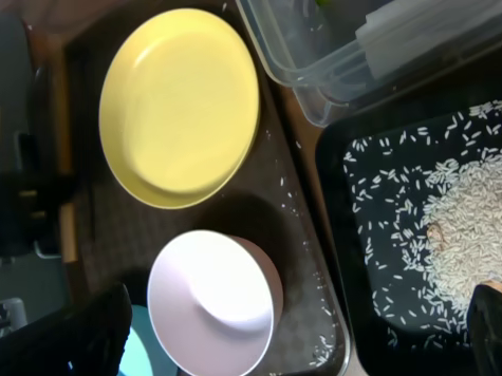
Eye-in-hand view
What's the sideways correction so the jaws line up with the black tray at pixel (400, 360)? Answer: right by 3.0 inches
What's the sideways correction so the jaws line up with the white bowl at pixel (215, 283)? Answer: left by 2.9 inches
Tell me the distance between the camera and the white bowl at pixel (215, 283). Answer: 12.3 inches
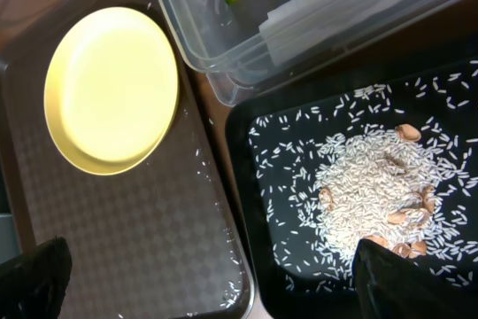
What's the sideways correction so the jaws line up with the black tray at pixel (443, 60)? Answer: right by 7.0 inches
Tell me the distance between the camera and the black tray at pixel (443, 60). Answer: 8.4 inches
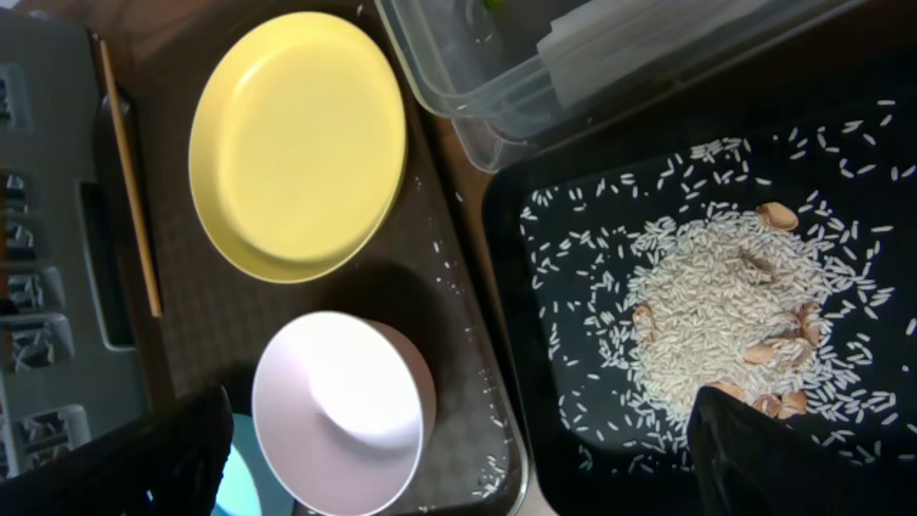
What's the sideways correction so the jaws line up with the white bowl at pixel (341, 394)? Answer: left by 3.1 inches
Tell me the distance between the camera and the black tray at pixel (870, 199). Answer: 8.3 inches
